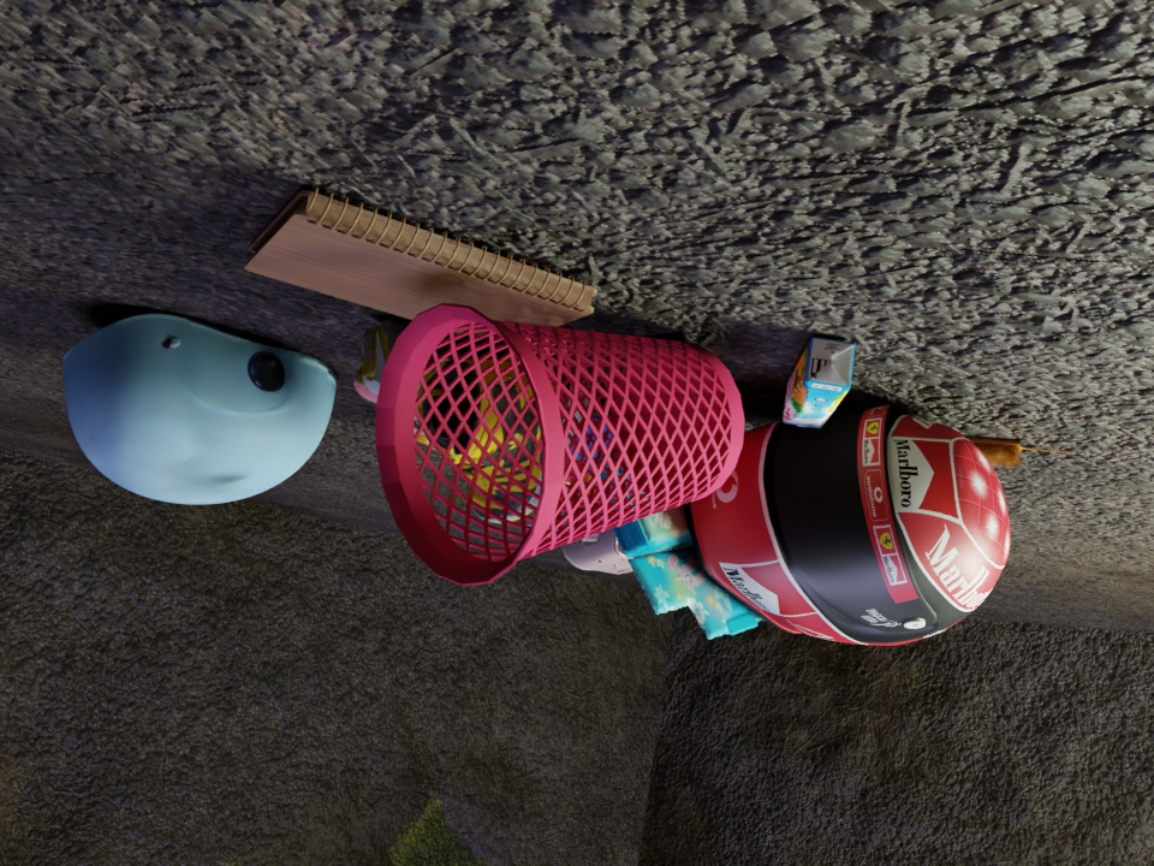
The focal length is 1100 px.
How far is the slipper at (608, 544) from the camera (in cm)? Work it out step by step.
Edges: (567, 564), (685, 522)
True span parallel to the image plane ≈ 13.9 cm
Apparent span = √((685 − 567)² + (564 − 522)²) = 125 px
Distance from the camera = focal length × true span / apparent span = 1100 × 13.9 / 125 = 122.3 cm
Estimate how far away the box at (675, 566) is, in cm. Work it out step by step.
Edges: (598, 535), (753, 628)
True span parallel to the image plane ≈ 16.2 cm
Apparent span = √((753 − 598)² + (628 − 535)²) = 181 px
Distance from the camera = focal length × true span / apparent span = 1100 × 16.2 / 181 = 98.5 cm
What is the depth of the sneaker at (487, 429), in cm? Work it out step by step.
Edges: (487, 327), (487, 527)
True span parallel to the image plane ≈ 17.2 cm
Apparent span = 527 − 327 = 200 px
Distance from the camera = focal length × true span / apparent span = 1100 × 17.2 / 200 = 94.6 cm
